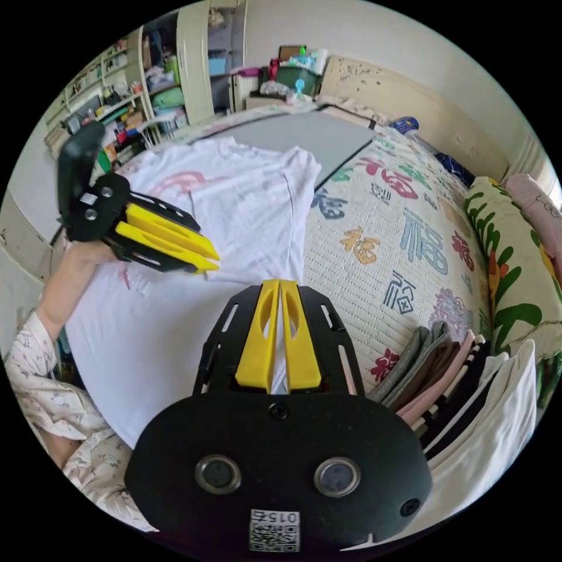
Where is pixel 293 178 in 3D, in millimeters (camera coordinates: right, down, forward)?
(35, -322, 438)

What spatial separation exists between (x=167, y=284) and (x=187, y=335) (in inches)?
4.69

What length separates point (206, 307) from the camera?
0.298 m

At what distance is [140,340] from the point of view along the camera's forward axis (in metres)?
0.258

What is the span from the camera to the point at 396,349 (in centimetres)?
29.6

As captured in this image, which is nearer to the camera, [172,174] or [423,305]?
[423,305]

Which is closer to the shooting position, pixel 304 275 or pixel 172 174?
pixel 304 275

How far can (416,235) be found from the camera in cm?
42.7

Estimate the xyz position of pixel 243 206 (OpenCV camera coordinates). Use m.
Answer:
(-0.096, -0.199, 0.386)

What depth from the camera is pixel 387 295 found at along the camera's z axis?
341 mm

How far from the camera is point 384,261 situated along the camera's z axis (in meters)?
0.374

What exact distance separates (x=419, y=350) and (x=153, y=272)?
63.0 cm

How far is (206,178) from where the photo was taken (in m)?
0.440

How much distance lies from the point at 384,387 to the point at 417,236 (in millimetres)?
473

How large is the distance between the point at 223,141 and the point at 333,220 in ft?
2.092

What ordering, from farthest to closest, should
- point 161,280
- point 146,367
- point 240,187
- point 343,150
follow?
point 343,150, point 240,187, point 161,280, point 146,367

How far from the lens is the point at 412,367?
25.0 centimetres

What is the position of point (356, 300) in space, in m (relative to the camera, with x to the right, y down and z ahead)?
(0.160, 0.030, 0.332)

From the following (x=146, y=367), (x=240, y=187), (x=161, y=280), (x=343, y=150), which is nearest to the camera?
(x=146, y=367)

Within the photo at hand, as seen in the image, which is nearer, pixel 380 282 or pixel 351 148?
pixel 380 282

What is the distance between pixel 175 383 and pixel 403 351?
47.5 cm

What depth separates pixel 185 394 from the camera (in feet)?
0.774

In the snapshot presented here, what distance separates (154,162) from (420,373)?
1.200 meters
